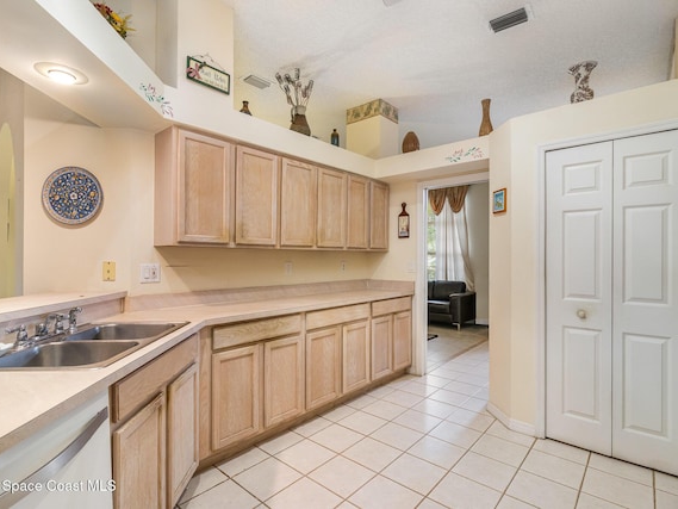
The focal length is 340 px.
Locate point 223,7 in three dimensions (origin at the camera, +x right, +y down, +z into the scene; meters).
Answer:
(-0.81, -1.73, 2.35)

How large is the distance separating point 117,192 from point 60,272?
0.60 meters

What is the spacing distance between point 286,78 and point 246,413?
279 cm

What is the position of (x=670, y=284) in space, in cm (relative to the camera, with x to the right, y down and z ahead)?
(200, 18, 204)

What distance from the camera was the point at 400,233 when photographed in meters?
3.84

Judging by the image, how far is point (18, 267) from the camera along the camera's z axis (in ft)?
6.72

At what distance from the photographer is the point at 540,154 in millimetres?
2439

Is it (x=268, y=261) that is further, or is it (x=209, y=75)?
(x=268, y=261)

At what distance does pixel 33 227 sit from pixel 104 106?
33.3 inches

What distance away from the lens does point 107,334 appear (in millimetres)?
1841

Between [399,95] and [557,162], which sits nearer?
[557,162]

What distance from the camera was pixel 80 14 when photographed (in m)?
1.36

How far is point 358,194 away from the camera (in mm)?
3560

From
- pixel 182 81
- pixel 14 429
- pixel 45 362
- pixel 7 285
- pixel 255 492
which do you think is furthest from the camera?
pixel 7 285

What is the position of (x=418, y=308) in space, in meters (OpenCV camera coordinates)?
(0.88, 0.59, 3.72)

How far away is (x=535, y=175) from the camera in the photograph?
2.46 m

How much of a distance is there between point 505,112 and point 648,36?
1.46 metres

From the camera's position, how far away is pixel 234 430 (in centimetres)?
212

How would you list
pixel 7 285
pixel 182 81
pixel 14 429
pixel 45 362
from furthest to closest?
pixel 7 285 → pixel 182 81 → pixel 45 362 → pixel 14 429

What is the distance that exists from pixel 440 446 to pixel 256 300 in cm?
178

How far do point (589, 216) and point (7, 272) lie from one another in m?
4.73

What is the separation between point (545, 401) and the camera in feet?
8.02

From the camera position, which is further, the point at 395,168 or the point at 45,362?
the point at 395,168
